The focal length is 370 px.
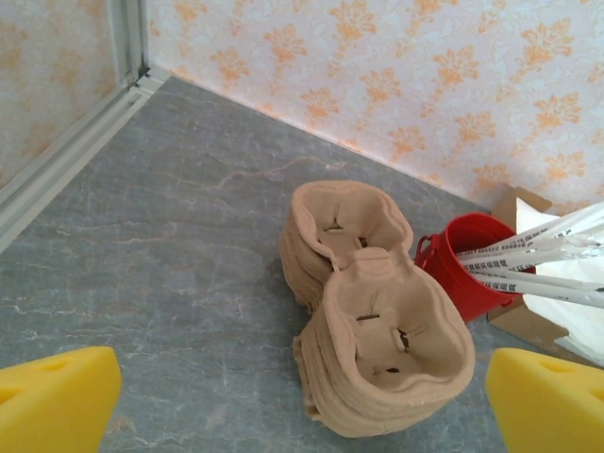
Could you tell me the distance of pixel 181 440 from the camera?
30.0 centimetres

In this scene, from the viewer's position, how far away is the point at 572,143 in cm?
49.6

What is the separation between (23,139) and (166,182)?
0.174 metres

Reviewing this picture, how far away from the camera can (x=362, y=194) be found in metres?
0.375

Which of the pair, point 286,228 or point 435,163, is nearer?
point 286,228

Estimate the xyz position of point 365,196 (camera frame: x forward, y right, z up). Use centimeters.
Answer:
(37.5, 6.9, 3.1)

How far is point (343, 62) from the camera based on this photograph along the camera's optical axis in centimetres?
49.7

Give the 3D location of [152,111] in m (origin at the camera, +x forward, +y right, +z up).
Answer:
(0.498, -0.195, 0.156)

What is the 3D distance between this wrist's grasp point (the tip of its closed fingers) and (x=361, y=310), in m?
0.228

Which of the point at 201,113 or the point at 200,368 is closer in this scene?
the point at 200,368

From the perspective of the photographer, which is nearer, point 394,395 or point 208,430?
point 394,395

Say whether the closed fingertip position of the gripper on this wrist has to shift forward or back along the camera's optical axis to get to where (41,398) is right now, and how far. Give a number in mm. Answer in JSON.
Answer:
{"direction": "back", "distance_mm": 26}

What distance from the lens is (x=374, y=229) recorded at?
370mm

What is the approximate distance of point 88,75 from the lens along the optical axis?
49.8 centimetres

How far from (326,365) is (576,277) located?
1.325ft

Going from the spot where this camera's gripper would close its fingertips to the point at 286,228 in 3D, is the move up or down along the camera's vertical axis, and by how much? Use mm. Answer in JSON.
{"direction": "up", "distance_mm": 33}

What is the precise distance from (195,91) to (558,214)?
0.594 m

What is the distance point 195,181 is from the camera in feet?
1.481

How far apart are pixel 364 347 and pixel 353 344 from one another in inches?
2.03

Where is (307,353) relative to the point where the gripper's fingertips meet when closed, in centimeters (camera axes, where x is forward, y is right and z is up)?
(21.2, 0.7, -6.9)

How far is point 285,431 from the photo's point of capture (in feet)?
1.065

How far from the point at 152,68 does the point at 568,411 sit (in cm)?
63.4

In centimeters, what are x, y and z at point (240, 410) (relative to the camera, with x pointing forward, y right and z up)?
(32.4, -5.0, -16.0)

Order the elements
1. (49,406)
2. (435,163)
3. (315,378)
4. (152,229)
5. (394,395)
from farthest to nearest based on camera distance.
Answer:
(435,163)
(152,229)
(315,378)
(394,395)
(49,406)

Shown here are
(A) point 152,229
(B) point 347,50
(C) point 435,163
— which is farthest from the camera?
(C) point 435,163

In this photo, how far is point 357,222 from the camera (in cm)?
38.6

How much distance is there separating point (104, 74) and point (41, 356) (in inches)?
15.85
